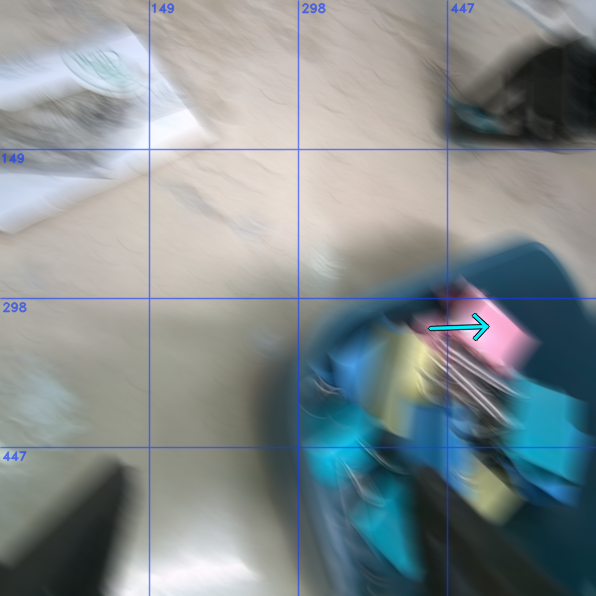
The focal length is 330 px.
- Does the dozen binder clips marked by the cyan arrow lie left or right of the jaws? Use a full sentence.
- To bring the tool in line with the dozen binder clips marked by the cyan arrow, nudge it right.
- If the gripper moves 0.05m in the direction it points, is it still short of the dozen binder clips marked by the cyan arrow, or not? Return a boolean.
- true
